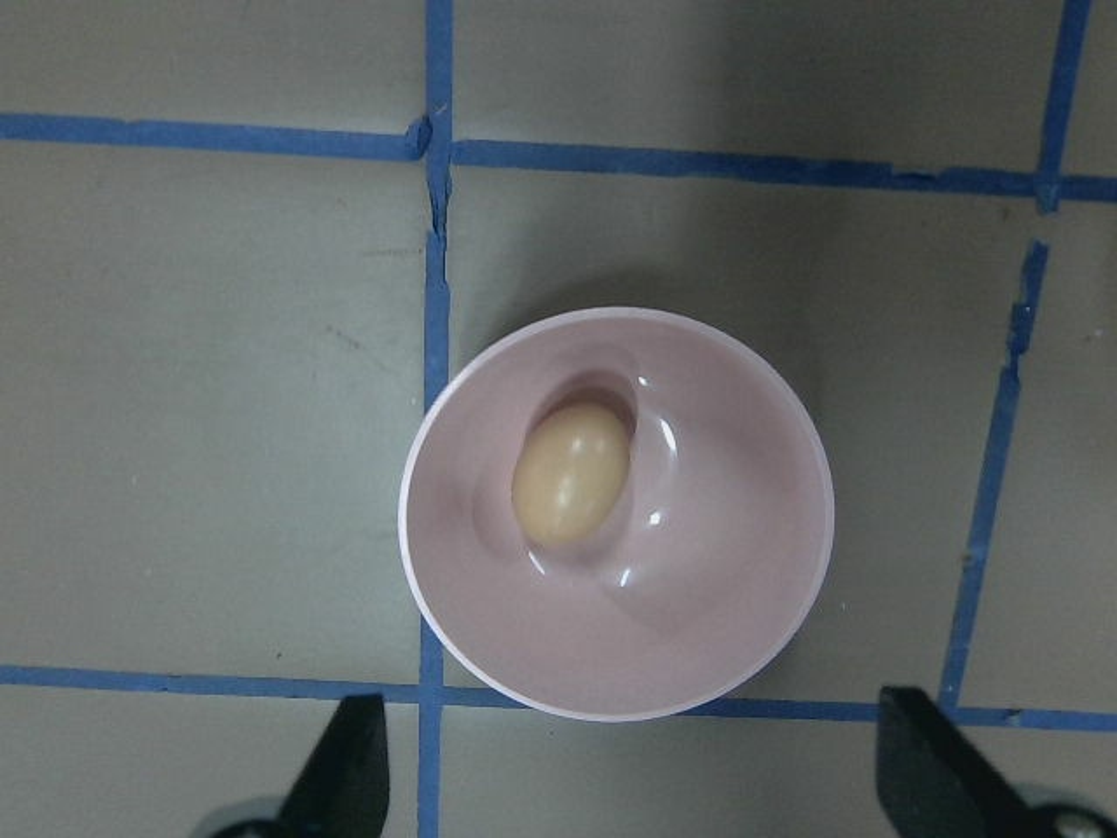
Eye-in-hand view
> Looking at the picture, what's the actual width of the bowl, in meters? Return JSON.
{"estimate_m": 0.148}
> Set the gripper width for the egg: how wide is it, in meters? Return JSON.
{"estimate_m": 0.042}
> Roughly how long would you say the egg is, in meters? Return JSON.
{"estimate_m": 0.059}
